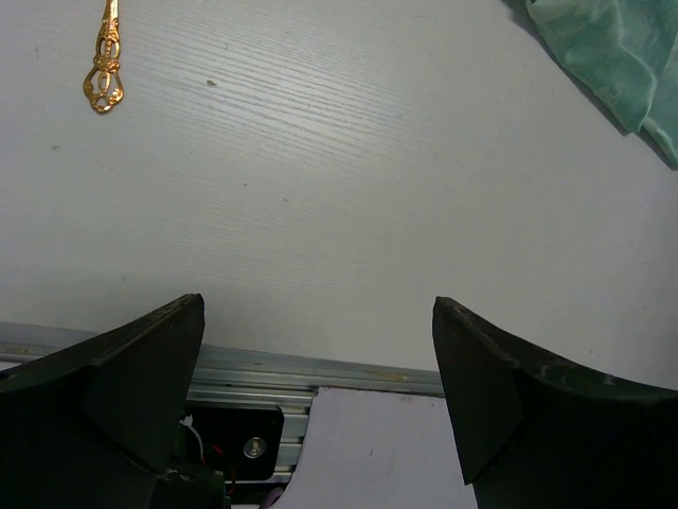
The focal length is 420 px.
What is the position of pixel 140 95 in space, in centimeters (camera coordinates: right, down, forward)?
(-14.0, -11.9, 30.2)

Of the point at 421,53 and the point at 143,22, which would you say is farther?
the point at 421,53

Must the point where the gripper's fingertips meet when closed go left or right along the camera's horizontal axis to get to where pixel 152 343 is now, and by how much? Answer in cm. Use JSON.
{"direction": "left", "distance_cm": 4.1}

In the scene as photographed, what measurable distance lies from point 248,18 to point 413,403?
371mm

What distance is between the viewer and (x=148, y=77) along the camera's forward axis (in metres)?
0.302

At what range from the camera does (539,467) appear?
7.2 centimetres

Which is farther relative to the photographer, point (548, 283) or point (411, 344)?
point (548, 283)

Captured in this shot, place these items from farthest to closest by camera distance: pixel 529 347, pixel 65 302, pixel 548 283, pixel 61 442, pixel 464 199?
pixel 548 283 → pixel 464 199 → pixel 65 302 → pixel 529 347 → pixel 61 442

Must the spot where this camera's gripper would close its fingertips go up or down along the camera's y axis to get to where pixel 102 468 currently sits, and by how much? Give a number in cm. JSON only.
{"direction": "down", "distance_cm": 2.7}

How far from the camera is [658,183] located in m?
0.451

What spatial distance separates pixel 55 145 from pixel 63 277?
96mm

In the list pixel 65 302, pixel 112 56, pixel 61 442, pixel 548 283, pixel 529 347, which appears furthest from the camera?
pixel 548 283

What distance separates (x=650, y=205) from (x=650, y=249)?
0.051 meters

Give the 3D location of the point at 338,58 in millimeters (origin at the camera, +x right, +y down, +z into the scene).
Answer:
(6, -161, 335)

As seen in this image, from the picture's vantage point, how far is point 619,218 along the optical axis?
1.460 feet

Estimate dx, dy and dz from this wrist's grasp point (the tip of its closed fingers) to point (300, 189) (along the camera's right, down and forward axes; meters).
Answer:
(-0.020, -0.074, 0.196)

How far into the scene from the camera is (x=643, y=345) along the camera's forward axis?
0.492m

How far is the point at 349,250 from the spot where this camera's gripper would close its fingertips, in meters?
0.220

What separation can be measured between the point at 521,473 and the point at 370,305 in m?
0.305

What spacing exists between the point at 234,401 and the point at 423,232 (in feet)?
0.743

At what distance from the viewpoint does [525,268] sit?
423 mm

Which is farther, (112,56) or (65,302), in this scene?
(65,302)

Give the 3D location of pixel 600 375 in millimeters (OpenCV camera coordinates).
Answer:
(52, 22, 79)

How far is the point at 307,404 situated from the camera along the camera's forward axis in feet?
1.262

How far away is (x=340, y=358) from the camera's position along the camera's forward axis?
385mm

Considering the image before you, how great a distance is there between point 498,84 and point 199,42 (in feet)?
0.854

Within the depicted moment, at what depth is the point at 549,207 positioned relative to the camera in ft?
1.368
